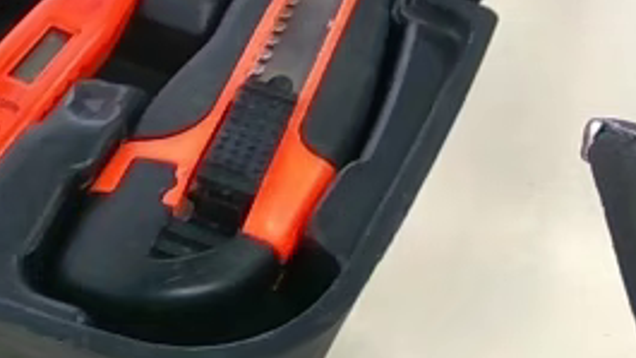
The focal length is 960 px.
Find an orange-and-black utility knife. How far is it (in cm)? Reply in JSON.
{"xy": [205, 198], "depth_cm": 16.5}
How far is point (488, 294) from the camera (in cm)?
18.0
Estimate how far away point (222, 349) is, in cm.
13.6
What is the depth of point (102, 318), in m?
0.153
